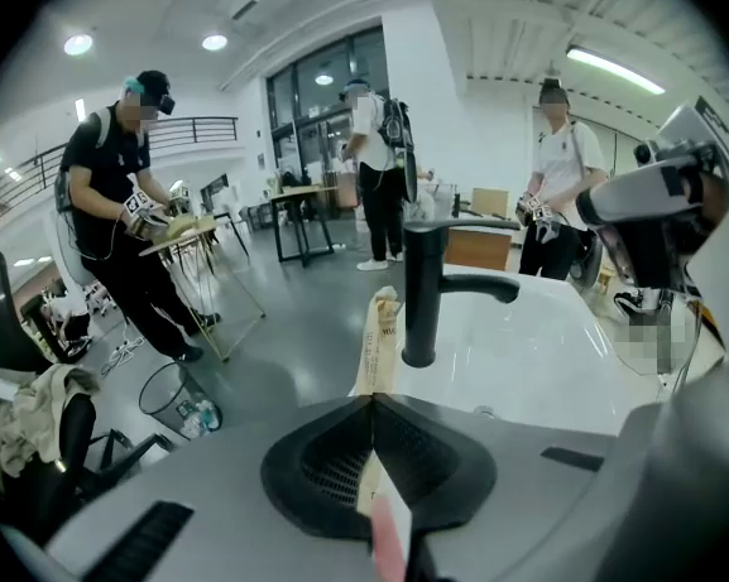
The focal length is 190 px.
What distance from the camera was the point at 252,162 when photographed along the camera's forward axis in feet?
15.126

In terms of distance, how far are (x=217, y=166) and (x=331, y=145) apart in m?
3.784

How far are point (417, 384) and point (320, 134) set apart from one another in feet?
17.234

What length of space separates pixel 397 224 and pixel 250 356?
1485 mm

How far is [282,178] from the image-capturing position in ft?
13.860

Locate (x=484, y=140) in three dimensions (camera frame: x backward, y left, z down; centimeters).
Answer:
(-239.6, -196.8, -254.3)

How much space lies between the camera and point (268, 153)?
14.229 ft

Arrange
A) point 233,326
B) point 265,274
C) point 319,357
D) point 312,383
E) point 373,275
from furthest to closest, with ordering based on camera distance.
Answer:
1. point 265,274
2. point 373,275
3. point 233,326
4. point 319,357
5. point 312,383

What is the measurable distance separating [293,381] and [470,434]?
89.1cm

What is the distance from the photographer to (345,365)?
0.864 metres

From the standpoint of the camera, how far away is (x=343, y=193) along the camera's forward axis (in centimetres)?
440.2

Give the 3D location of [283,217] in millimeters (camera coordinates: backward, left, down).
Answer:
(-4702, 2135, -1943)

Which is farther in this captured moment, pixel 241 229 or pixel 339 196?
pixel 241 229

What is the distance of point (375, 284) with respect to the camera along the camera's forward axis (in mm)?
1528

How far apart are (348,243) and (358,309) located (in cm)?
165.4

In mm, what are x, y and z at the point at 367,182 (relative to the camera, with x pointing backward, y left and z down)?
(-1391, -15, -854)

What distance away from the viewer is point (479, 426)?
66mm

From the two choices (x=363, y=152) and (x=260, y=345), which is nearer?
(x=260, y=345)

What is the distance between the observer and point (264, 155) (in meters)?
4.343

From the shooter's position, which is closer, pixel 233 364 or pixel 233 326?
pixel 233 364

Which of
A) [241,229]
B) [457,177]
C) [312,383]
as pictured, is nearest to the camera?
[312,383]

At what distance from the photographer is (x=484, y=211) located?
9.055ft

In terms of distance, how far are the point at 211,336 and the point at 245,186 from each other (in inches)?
234.59
